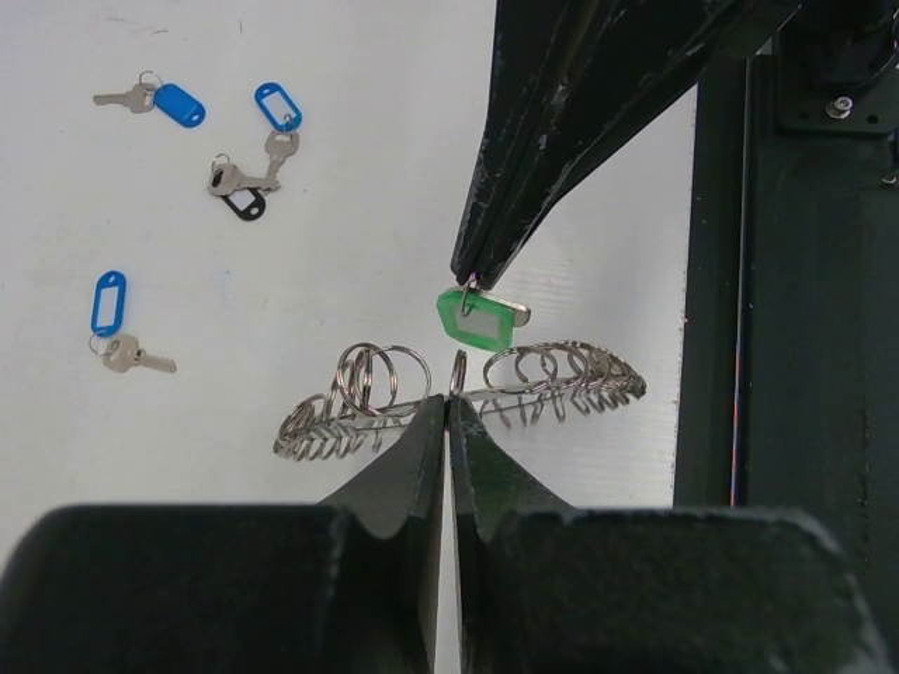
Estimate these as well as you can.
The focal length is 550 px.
- Seen from the reverse side of a transparent slide of this photo, which side of the blue tag near (170, 98) is the green-tagged key near (479, 319) on: right or left?
- Left.
- If a second camera were placed far out along the first camera's view direction, facing back at it, which object would it see as closer, the green-tagged key near (479, 319) or the blue tag near (170, 98)?
- The blue tag.
- If I put my fingers on the left side of the blue tag near (170, 98), from the camera's view, are they between the blue tag near (170, 98) and the green-tagged key near (479, 319)?
- No.
- Were the two exactly the same model, which would appear bigger in this gripper's view, the blue tag near (170, 98) or the green-tagged key near (479, 319)?
- The green-tagged key.
